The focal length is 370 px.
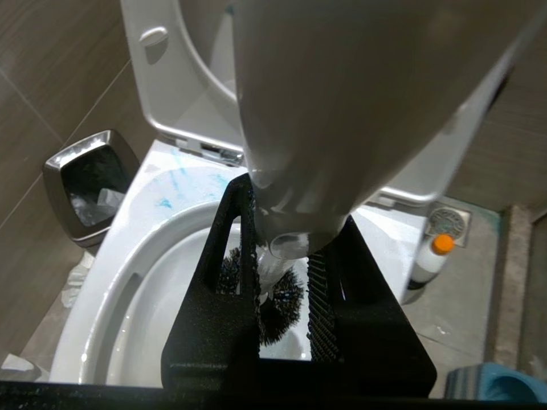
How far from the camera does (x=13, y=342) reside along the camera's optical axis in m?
0.766

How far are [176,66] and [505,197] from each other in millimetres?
806

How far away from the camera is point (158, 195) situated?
0.499 metres

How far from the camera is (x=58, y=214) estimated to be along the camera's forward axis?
624mm

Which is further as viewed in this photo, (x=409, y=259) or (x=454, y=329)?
(x=454, y=329)

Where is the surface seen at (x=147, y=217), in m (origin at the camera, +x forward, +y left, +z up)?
(0.483, 0.170, -0.017)

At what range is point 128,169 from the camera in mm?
684

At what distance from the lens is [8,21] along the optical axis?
55.2 centimetres

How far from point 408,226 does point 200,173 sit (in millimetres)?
285

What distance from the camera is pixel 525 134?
71.2 centimetres

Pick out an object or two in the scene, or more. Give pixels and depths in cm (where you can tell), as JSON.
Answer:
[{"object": "floor drain", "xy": [448, 219], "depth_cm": 93.8}, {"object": "cleaner", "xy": [432, 259], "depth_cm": 63.8}, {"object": "handle", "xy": [333, 114]}]

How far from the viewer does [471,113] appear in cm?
34.3

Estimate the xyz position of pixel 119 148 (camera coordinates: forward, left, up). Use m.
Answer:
(0.695, 0.300, 0.110)

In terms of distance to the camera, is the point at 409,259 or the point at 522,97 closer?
the point at 409,259

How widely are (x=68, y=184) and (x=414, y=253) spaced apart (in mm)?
628

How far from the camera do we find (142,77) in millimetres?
452

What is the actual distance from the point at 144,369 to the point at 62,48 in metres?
0.595

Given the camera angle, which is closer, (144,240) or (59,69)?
(144,240)
